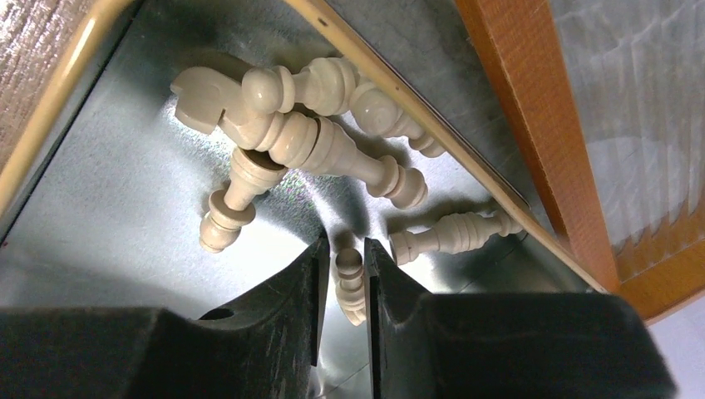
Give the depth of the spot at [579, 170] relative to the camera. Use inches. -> 5.3 inches
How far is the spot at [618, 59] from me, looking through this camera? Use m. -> 0.135 meters
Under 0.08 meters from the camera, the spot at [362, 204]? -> no
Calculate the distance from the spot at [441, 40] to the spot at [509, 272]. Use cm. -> 12.4 centimeters
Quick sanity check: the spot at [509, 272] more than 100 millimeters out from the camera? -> yes
